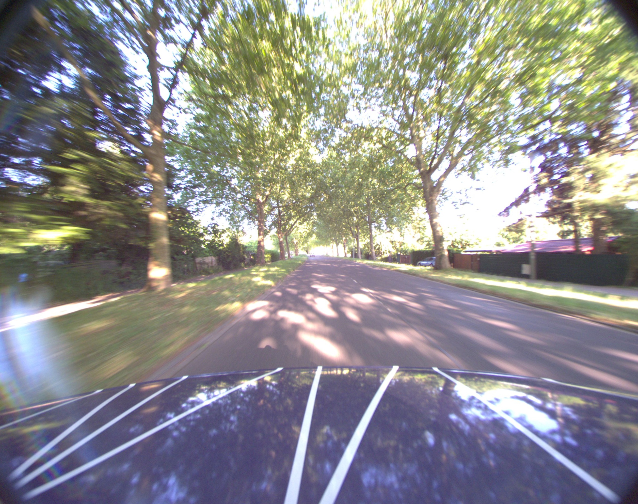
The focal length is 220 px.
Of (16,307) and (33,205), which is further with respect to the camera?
(16,307)

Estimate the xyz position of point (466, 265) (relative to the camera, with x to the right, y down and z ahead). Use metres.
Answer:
(14.32, 1.03, 21.93)

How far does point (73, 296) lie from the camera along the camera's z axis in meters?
9.68

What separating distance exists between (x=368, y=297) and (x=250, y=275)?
8.34 meters

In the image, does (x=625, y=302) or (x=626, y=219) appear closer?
(x=625, y=302)

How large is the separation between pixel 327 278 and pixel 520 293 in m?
8.68

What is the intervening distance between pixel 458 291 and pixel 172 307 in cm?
996

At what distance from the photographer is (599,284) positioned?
11.4 meters

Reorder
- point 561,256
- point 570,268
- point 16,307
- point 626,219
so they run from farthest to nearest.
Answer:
point 561,256, point 570,268, point 626,219, point 16,307

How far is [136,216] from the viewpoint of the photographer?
7.44 meters

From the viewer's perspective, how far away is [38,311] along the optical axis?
841 cm

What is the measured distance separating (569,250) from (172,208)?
1020 inches

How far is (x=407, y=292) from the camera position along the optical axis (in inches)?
344

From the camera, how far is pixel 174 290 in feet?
26.8

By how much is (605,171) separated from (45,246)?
1895 cm

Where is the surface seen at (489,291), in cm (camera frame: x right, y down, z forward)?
(619, 134, 819)

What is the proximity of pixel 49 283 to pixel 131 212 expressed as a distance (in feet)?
18.4

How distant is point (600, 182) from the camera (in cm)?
939

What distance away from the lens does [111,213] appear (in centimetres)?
670

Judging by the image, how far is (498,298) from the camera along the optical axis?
7164 millimetres

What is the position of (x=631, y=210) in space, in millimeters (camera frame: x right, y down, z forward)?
(14711, -2102, 10596)

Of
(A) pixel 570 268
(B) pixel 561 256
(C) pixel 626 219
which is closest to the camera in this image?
(C) pixel 626 219

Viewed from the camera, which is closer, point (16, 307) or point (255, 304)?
point (255, 304)
